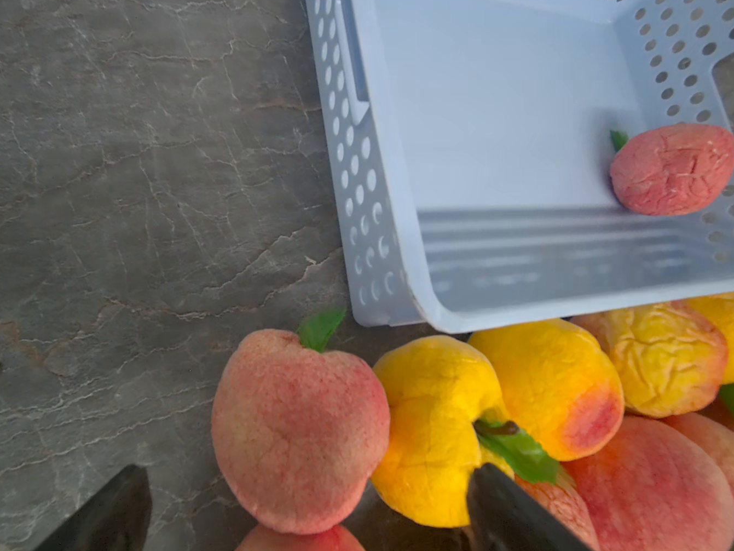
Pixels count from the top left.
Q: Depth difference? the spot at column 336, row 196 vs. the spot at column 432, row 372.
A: About 0.051 m.
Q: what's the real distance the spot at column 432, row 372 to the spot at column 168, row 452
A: About 0.123 m.
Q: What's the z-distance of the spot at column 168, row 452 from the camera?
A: About 0.156 m.
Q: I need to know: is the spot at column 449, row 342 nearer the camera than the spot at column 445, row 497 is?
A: No.
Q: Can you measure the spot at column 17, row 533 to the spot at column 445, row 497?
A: About 0.170 m.
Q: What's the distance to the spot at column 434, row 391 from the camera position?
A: About 0.159 m.
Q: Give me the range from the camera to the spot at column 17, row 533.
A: About 0.127 m.
